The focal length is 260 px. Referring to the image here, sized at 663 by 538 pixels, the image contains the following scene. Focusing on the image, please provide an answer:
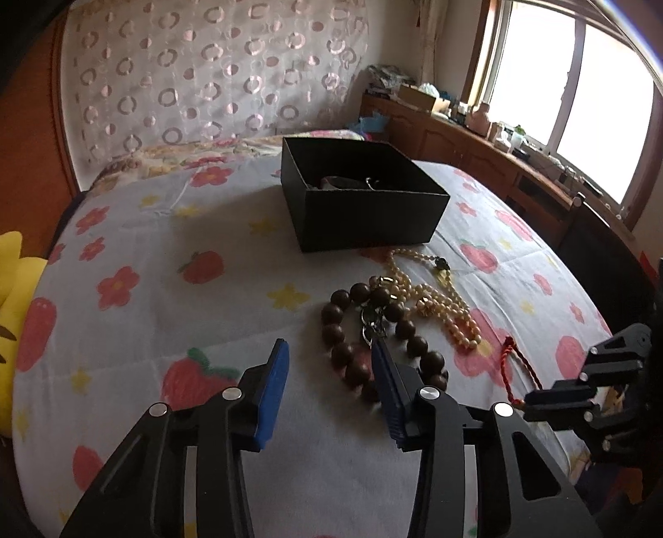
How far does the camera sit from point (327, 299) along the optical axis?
0.174 m

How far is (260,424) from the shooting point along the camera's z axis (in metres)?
0.068

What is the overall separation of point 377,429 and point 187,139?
2.098 metres

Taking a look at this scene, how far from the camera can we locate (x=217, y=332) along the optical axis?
145 millimetres

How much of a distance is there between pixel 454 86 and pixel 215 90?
1.812m

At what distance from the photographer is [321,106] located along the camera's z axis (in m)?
1.728

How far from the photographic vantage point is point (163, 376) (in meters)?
0.118

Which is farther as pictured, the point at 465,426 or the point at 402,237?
the point at 402,237

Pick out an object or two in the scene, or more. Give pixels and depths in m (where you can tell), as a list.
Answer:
- yellow plush (15, 291)
- pearl necklace (439, 302)
- brown wooden bead bracelet (352, 364)
- bed (165, 256): 0.179 m
- wooden cabinet (476, 149): 1.130 m
- black open box (360, 194): 0.172 m

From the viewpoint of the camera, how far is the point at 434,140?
1.377 meters

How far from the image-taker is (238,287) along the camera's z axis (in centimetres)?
17.0

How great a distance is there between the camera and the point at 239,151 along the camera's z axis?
3.288 ft

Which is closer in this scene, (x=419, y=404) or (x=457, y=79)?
(x=419, y=404)

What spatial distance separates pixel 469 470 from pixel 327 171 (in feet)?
0.985

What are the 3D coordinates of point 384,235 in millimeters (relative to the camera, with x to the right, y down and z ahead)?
(45, -39, 211)

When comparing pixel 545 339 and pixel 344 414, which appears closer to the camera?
pixel 344 414

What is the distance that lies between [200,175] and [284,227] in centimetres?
16.3

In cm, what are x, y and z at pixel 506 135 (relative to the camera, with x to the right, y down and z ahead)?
(109.3, -91.4, 110.8)
